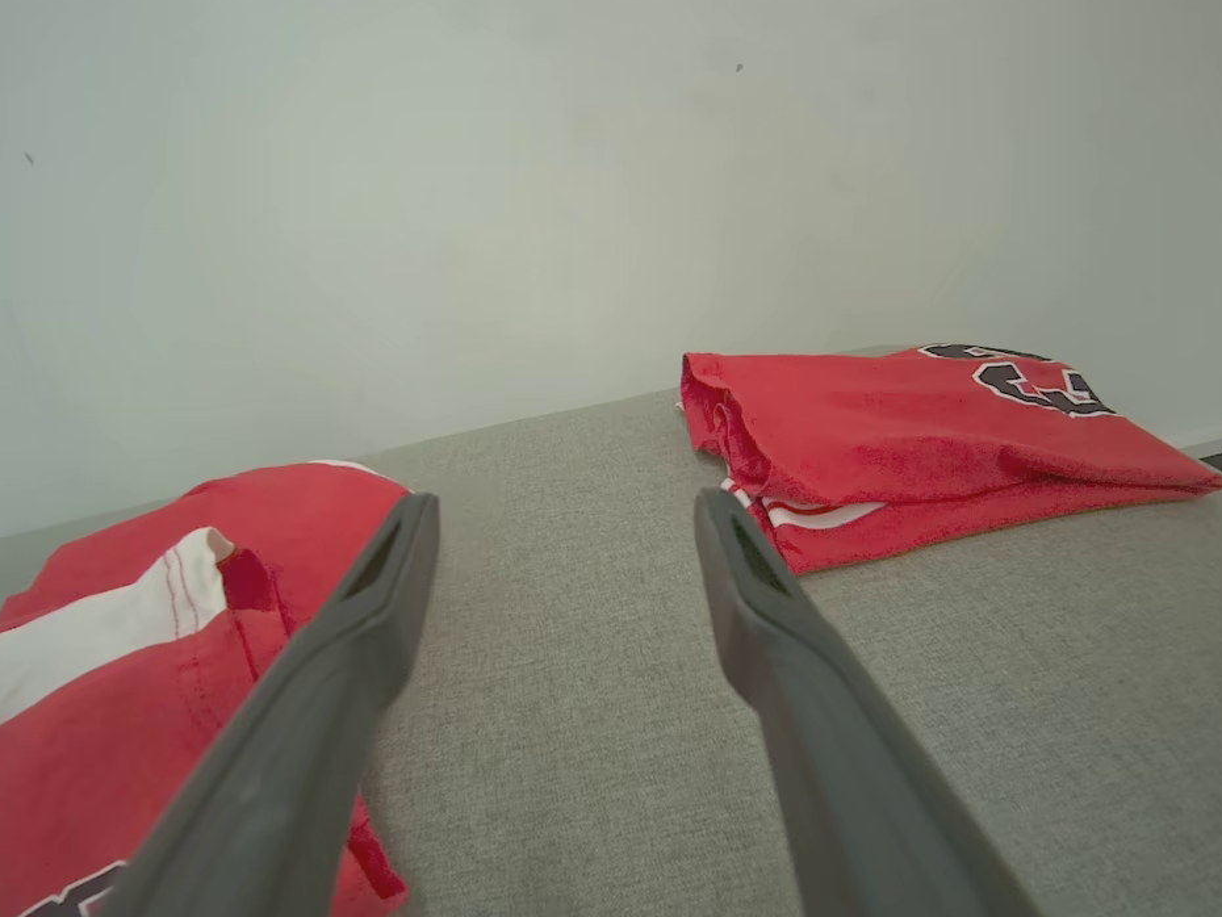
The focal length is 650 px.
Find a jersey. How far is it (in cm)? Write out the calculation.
Pixel: (917, 419)
Endpoints: (727, 465), (1173, 448)
Size in pixels = √((1173 - 727)² + (465 - 448)²) = 446 px
Actual size ≈ 20.5 cm
Depth = focal length × actual size / size in pixels = 650 × 20.5 / 446 = 29.9 cm
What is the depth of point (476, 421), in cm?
62.5
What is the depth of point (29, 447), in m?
0.589
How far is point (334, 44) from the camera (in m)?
0.483
